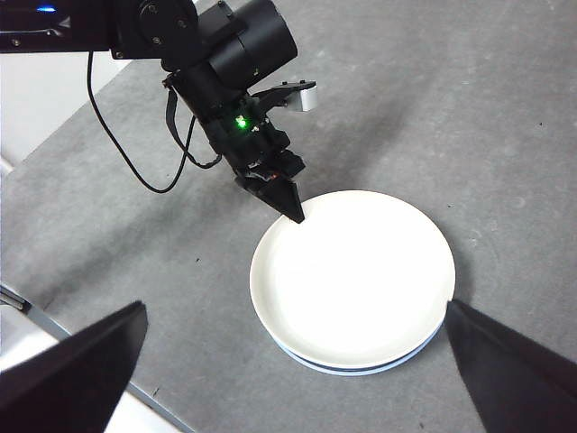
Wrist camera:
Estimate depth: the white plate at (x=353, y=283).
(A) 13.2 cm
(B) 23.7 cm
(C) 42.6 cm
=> C
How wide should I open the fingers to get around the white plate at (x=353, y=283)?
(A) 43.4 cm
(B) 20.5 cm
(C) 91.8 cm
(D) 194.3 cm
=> B
